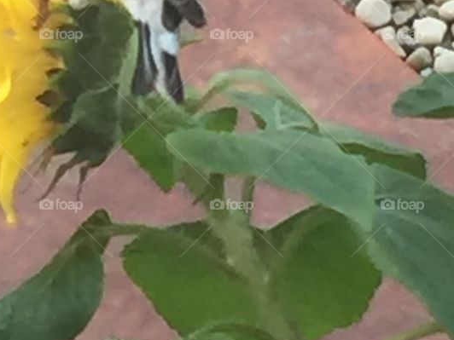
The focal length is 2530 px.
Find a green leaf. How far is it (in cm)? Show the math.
Position in the image: (226, 299)
Opposite edges: (132, 279), (379, 279)
Apparent size = 379 − 132 = 247 px
Actual size ≈ 8.3 cm
Distance = focal length × actual size / apparent size = 2530 × 8.3 / 247 = 85.0 cm
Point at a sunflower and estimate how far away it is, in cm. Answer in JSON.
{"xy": [1, 67], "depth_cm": 75.3}
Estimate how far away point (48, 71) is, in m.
0.756
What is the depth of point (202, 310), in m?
0.857
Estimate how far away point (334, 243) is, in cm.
83.3
